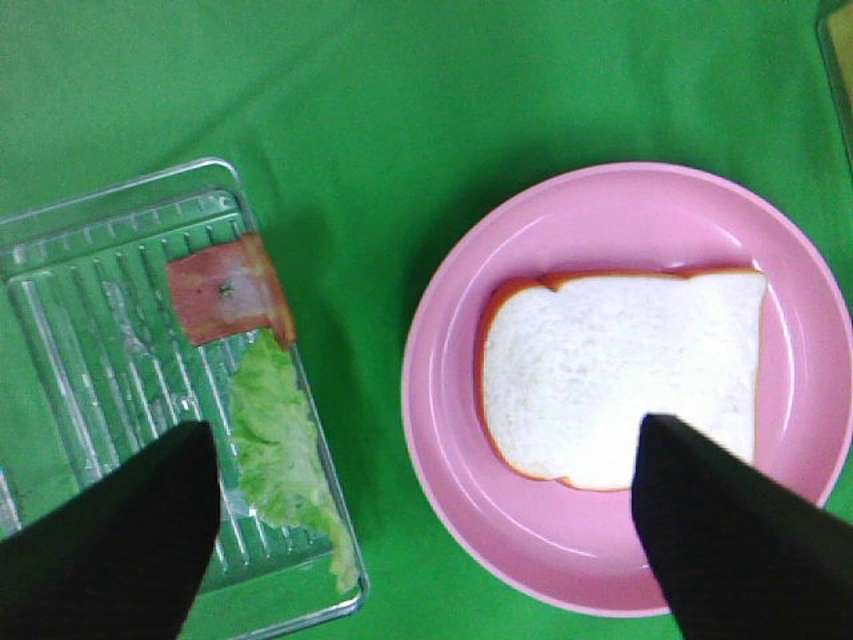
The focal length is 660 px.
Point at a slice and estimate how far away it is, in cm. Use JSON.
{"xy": [584, 354], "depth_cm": 30.0}
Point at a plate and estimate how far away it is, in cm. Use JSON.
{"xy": [564, 543], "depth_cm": 32.1}
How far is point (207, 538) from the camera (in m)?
0.11
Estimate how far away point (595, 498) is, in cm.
31.8
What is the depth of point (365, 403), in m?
0.32
